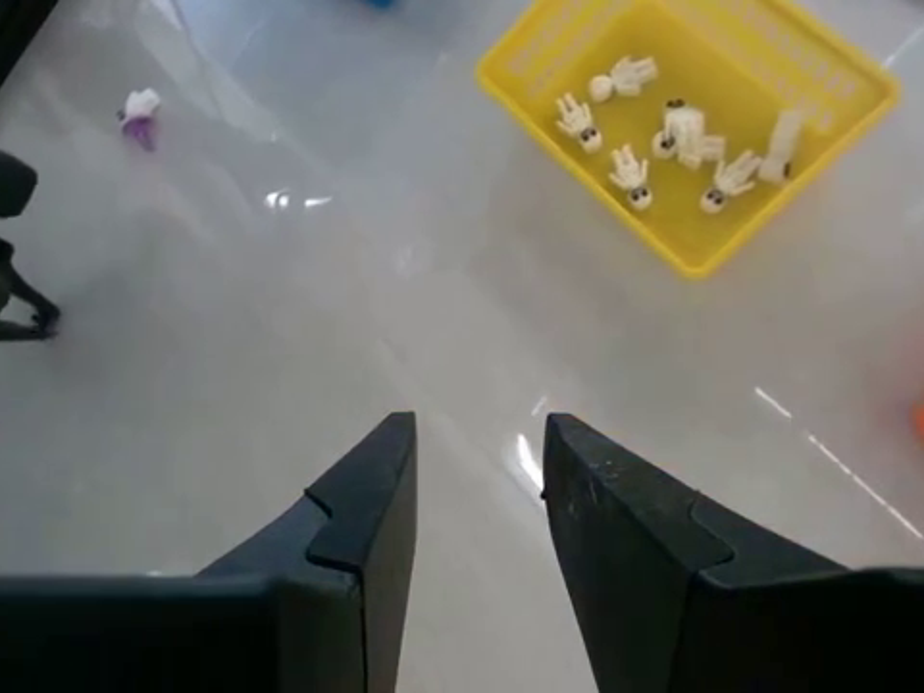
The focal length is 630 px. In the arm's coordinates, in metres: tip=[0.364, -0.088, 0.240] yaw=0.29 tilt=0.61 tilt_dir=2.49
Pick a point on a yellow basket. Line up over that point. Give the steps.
Yellow basket: at (753, 60)
Where the gripper would land: (632, 430)
Error right in the picture ≈ 0.066 m
Error up in the picture ≈ 0.179 m
Picture right, in the arm's axes = (cos(yaw), sin(yaw)) = (cos(0.29), sin(0.29)) = (0.958, 0.286)
Picture up, in the arm's axes = (-sin(yaw), cos(yaw)) = (-0.286, 0.958)
Move = error right · picture right + error up · picture up = 0.066 · (0.958, 0.286) + 0.179 · (-0.286, 0.958) = (0.012, 0.190) m
Target = tip + move = (0.364, -0.088) + (0.012, 0.190) = (0.376, 0.102) m
Distance to move = √(0.012² + 0.190²) = 0.190 m
Lined up before the move (within 0.02 m)? 0.190 ≥ 0.02, so no
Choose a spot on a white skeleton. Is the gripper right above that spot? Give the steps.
White skeleton: at (578, 126)
Where the gripper would land: (632, 430)
Error right in the picture ≈ -0.019 m
Error up in the picture ≈ 0.159 m
Picture right, in the arm's axes = (cos(yaw), sin(yaw)) = (cos(0.29), sin(0.29)) = (0.958, 0.286)
Picture up, in the arm's axes = (-sin(yaw), cos(yaw)) = (-0.286, 0.958)
Move = error right · picture right + error up · picture up = -0.019 · (0.958, 0.286) + 0.159 · (-0.286, 0.958) = (-0.064, 0.147) m
Target = tip + move = (0.364, -0.088) + (-0.064, 0.147) = (0.300, 0.059) m
Distance to move = √((-0.064)² + 0.147²) = 0.160 m
Lined up (within 0.02 m)? 0.160 ≥ 0.02, so no
